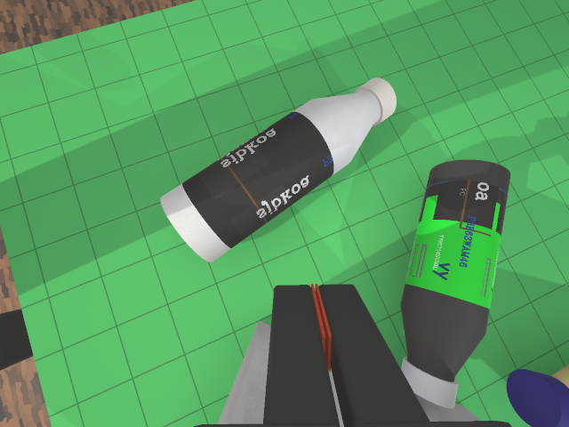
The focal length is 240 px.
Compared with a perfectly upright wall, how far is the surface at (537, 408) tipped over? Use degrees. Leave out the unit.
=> 0
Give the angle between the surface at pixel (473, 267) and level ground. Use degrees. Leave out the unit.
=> 8
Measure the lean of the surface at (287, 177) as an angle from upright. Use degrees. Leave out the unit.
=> 58
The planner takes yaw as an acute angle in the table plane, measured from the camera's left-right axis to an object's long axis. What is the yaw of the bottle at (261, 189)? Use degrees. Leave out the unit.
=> 37
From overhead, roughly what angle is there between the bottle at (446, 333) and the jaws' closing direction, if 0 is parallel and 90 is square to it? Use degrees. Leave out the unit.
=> 71
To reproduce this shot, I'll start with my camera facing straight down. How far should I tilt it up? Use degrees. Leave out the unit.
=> 10
